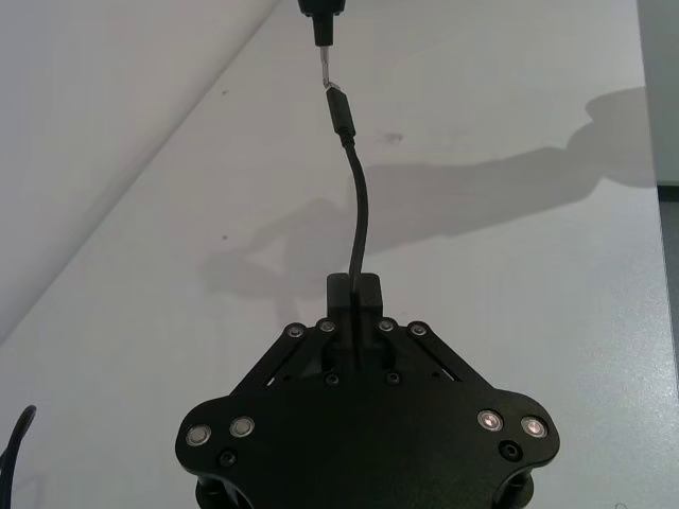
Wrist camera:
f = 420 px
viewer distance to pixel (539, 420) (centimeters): 10.2
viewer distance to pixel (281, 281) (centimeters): 31.9
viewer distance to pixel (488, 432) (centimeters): 9.7
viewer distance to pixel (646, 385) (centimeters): 22.0
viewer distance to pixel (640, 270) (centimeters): 26.9
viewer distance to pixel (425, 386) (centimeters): 10.9
